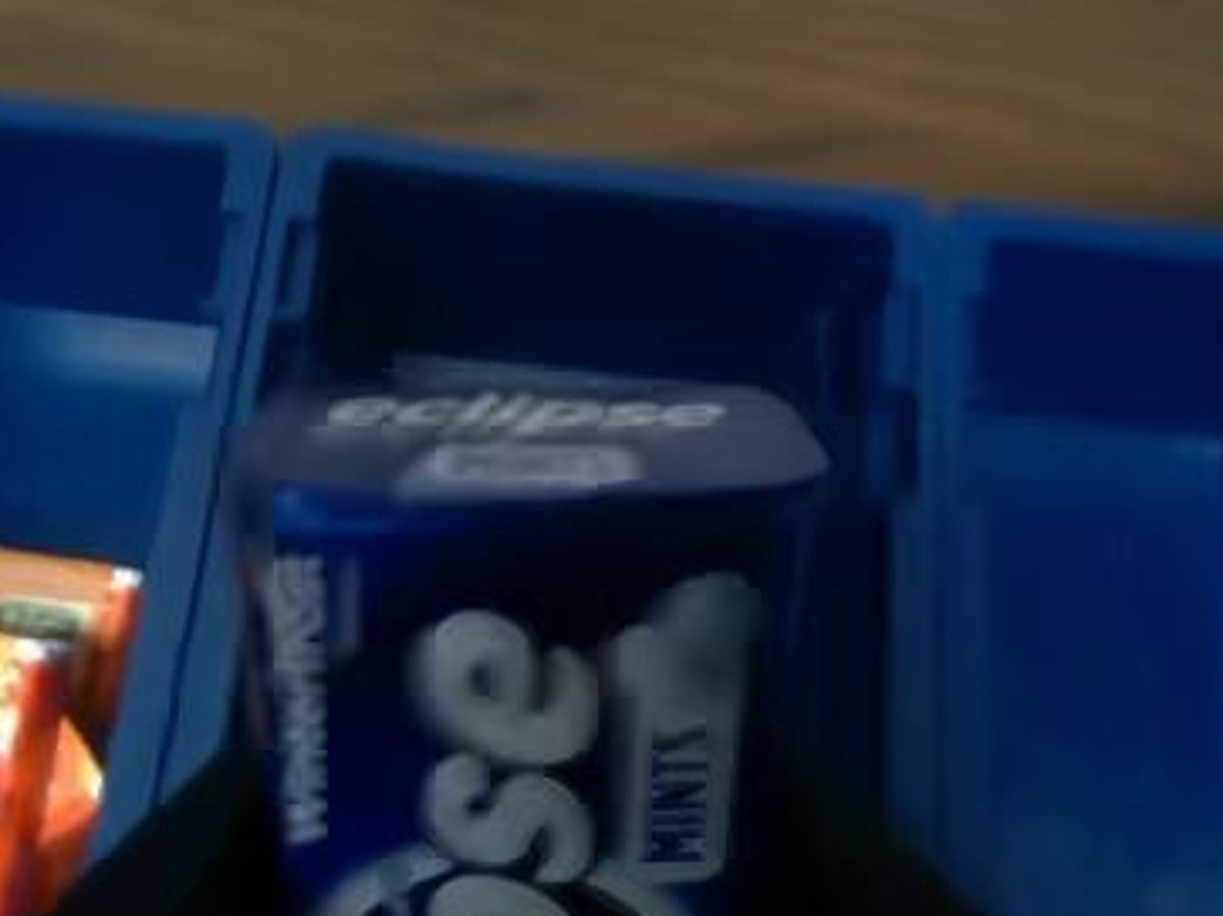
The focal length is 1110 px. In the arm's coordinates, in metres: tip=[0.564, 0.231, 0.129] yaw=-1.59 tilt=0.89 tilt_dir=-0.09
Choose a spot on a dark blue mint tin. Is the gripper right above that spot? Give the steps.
Dark blue mint tin: pixel (542, 674)
Where the gripper would land: (549, 724)
Error right in the image ≈ -0.001 m
Error up in the image ≈ 0.003 m
Image right, in the arm's axes = (cos(yaw), sin(yaw)) = (cos(-1.59), sin(-1.59)) = (-0.019, -1.000)
Image up, in the arm's axes = (-sin(yaw), cos(yaw)) = (1.000, -0.019)
Move = error right × image right + error up × image up = -0.001 × (-0.019, -1.000) + 0.003 × (1.000, -0.019) = (0.003, 0.001) m
Goal = tip + move = (0.564, 0.231) + (0.003, 0.001) = (0.567, 0.232) m
Distance to move = √(0.003² + 0.001²) = 0.003 m
Lined up (within 0.02 m)? 0.003 < 0.02, so yes
